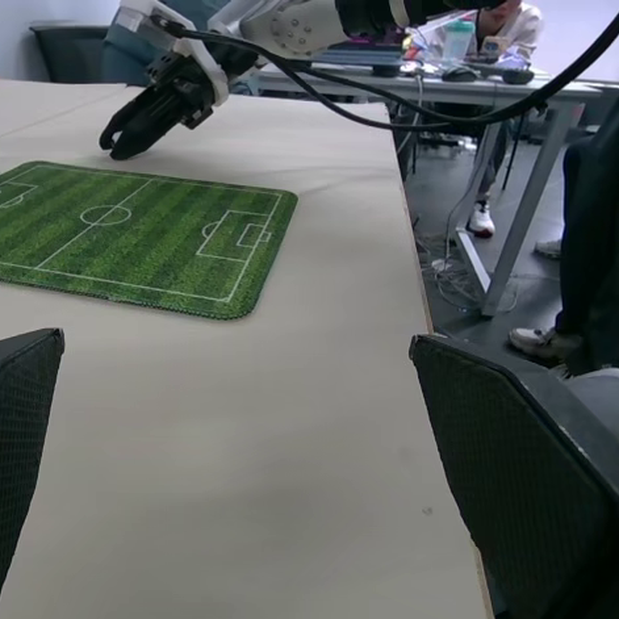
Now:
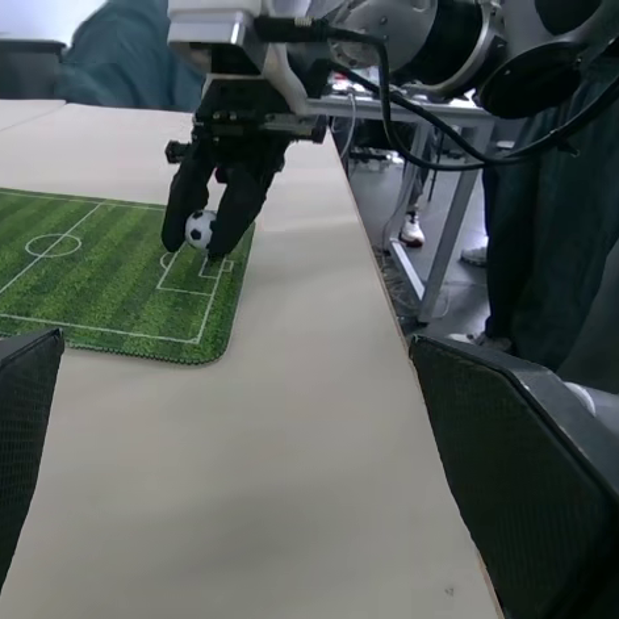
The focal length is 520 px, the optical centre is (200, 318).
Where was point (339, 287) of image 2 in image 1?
[371, 258]
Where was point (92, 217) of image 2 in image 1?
[142, 191]
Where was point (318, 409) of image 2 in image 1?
[333, 361]
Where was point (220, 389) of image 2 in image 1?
[244, 341]
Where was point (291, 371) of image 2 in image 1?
[312, 329]
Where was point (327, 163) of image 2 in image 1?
[381, 147]
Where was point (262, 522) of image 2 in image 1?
[267, 448]
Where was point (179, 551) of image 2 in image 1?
[191, 464]
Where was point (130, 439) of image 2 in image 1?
[159, 377]
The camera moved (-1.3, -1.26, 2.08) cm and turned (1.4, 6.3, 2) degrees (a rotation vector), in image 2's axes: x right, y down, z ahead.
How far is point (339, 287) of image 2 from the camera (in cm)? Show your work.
Match in image 1: (371, 258)
Lens distortion: small
With the camera's turn undone = (371, 258) rotated by (-1.4, -6.3, -2) degrees = (307, 268)
Parallax in x = 307 - 339 = -32 px
Pixels from centre = 307 - 200 = 107 px
Depth = (focal length * move right - pixels from centre * move ahead) / parallax = (520 * (-1.3) - 107 * 2.08) / (-32) = (-676 - 222.56) / (-32) = -898.56 / (-32) = 28.1 cm
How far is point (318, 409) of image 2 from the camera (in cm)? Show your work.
Match in image 1: (333, 361)
Lens distortion: small
With the camera's turn undone = (333, 361) rotated by (-1.4, -6.3, -2) degrees = (275, 369)
Parallax in x = 275 - 318 = -43 px
Pixels from centre = 275 - 200 = 75 px
Depth = (focal length * move right - pixels from centre * move ahead) / parallax = (520 * (-1.3) - 75 * 2.08) / (-43) = (-676 - 156) / (-43) = -832 / (-43) = 19.3 cm
